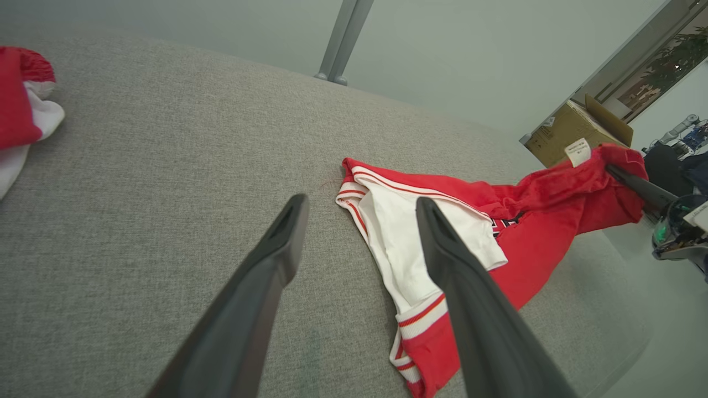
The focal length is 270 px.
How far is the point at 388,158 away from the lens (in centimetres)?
31.2

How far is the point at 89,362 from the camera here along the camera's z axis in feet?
0.382

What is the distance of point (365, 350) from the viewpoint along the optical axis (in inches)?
6.88

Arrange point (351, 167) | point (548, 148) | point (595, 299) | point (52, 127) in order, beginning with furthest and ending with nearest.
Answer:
point (548, 148)
point (595, 299)
point (351, 167)
point (52, 127)

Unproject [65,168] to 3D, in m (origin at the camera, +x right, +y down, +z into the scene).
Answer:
(-0.179, -0.014, 0.160)

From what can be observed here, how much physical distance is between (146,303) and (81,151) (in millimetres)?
114

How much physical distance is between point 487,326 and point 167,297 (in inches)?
6.23

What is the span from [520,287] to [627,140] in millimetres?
1235

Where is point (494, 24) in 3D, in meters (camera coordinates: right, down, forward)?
(0.367, -0.437, 0.689)

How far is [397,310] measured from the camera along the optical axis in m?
0.195

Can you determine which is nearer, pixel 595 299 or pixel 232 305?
pixel 232 305

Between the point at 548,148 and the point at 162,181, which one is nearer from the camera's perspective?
the point at 162,181

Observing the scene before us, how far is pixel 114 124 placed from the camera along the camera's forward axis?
192 mm

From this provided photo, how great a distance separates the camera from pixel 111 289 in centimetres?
13.5

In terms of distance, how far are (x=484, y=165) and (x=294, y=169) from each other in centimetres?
31.2

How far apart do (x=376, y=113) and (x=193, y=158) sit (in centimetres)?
24.9

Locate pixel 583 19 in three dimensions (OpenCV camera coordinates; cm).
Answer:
(65.4, -49.1, 73.2)

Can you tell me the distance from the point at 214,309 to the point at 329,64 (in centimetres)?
69.9

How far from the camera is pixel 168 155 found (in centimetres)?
19.5

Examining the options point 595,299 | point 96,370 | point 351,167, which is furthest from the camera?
point 595,299

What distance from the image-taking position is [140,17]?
1.551 ft

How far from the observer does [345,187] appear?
24.6 cm

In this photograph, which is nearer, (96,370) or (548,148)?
(96,370)
